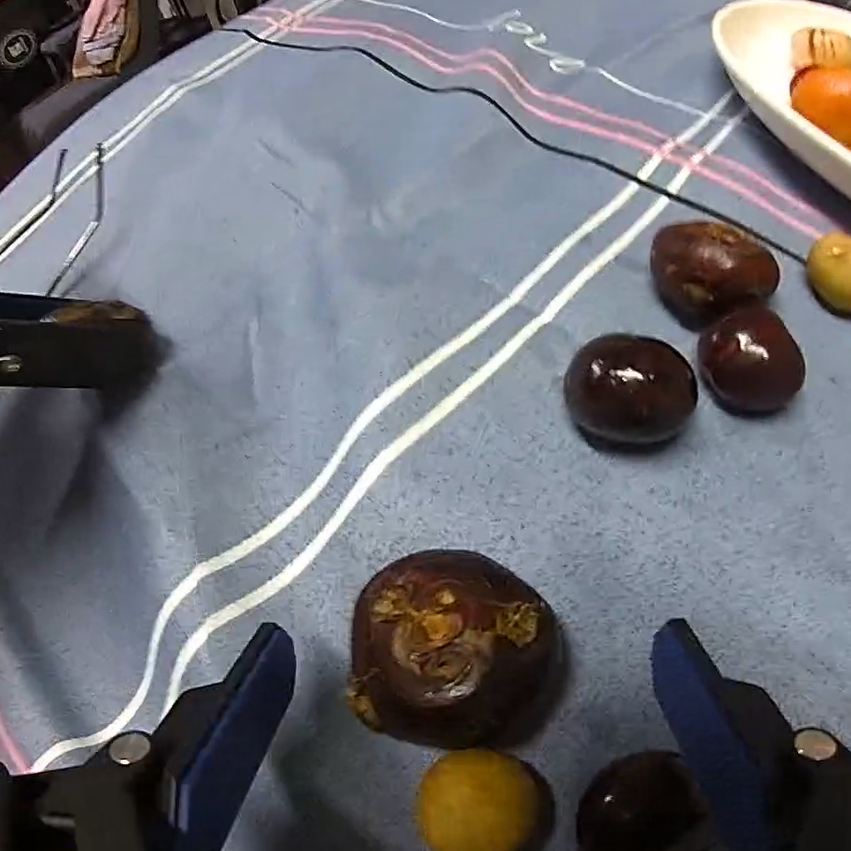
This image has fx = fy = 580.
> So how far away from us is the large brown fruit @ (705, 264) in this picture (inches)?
Estimated at 6.0 in.
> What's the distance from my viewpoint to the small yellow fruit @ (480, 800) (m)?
That's 0.101 m.
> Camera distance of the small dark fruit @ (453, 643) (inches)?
About 4.5 in from the camera.
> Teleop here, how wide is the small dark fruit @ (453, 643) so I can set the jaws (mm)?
Something like 44 mm.
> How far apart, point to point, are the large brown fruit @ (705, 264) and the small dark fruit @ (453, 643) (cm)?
About 12.7 cm, straight-line.
